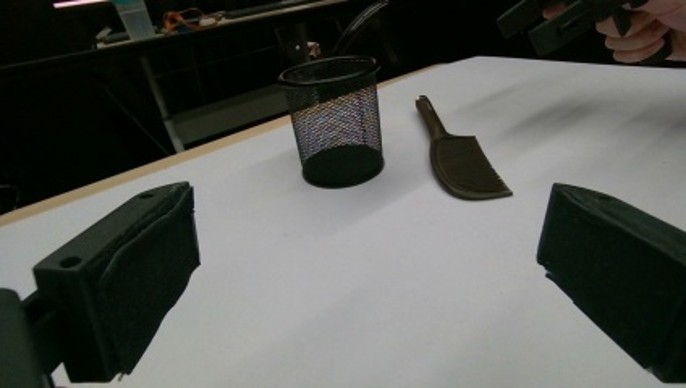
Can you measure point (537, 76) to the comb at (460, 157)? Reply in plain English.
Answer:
The comb at (460, 157) lies at a distance from point (537, 76) of about 33.2cm.
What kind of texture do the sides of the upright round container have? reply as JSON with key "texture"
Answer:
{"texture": "mesh"}
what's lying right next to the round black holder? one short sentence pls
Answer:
A dark brown comb with a handle is lying next to it.
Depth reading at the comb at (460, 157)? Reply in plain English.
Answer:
The distance between the lens and the comb at (460, 157) is 33.0cm.
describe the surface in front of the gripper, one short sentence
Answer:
It's a plain white tabletop.
